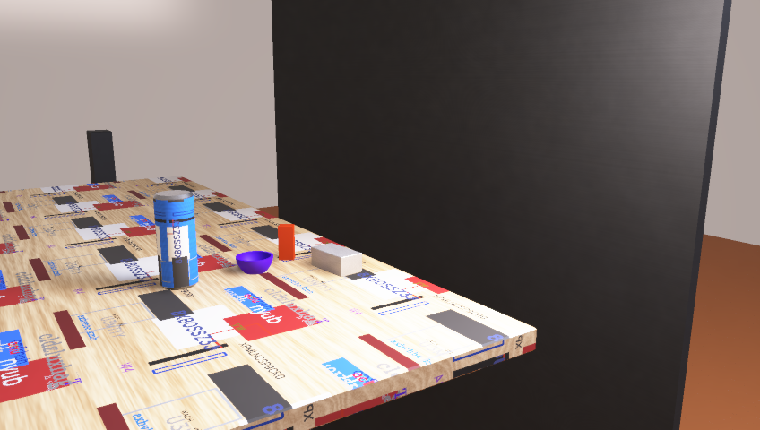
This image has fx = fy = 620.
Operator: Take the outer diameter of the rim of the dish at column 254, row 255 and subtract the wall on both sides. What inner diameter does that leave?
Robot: 2.0 inches
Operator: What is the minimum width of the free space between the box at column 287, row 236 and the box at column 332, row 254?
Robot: 1.6 inches
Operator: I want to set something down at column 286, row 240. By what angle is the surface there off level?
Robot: 90 degrees
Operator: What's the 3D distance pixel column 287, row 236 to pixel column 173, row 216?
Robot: 8.2 inches
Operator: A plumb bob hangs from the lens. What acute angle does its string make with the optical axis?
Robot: 77 degrees
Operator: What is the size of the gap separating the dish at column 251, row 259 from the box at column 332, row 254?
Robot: 2.4 inches
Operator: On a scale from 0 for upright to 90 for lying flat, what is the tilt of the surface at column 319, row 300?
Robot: 90 degrees
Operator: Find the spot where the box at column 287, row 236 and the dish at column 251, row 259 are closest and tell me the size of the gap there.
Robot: 1.4 inches
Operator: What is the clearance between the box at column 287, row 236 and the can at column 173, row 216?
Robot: 5.8 inches
